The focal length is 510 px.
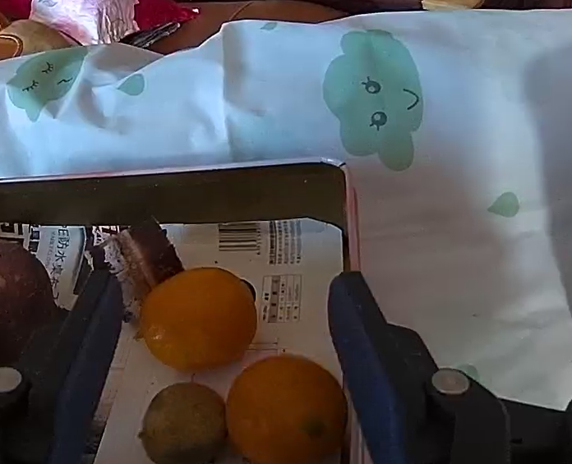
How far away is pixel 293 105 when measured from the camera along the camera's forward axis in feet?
0.712

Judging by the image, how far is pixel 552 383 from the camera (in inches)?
6.16

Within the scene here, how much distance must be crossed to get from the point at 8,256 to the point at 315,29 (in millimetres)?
171

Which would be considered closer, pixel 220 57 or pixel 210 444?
pixel 210 444

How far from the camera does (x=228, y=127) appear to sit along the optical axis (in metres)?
0.218

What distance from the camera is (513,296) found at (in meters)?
0.184

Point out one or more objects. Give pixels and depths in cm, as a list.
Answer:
- smooth orange citrus fruit (285, 411): 12.9 cm
- dark rectangular metal tray (135, 181): 19.7 cm
- small greenish-brown round fruit (182, 425): 14.2 cm

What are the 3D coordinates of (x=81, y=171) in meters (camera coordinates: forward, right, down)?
(0.229, -0.098, -0.028)

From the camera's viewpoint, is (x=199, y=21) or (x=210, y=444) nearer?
(x=210, y=444)

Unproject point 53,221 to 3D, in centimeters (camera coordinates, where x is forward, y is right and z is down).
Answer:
(22.3, -11.0, -0.3)

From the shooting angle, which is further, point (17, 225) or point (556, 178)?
point (17, 225)

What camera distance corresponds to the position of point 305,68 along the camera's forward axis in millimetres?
221

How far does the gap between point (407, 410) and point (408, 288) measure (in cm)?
12.5

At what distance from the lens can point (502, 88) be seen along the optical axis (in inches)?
8.00

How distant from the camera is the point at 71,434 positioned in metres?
0.077

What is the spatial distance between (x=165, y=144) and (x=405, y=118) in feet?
0.355

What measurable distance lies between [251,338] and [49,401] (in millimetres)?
98

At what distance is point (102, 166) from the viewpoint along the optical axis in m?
0.225
